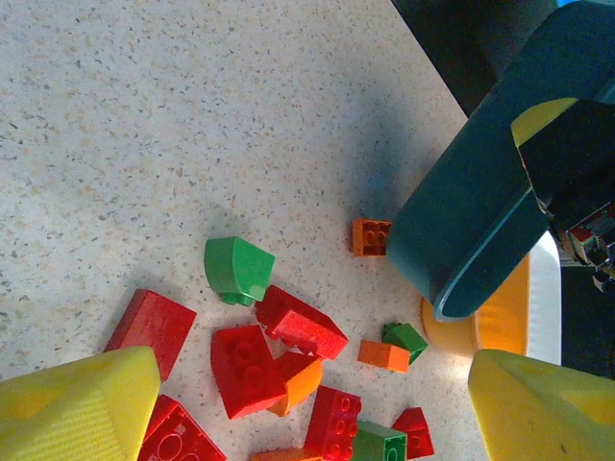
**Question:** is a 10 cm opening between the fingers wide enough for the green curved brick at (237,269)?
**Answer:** yes

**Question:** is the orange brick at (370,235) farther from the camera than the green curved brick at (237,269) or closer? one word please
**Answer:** farther

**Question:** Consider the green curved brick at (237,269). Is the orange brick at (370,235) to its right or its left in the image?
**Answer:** right

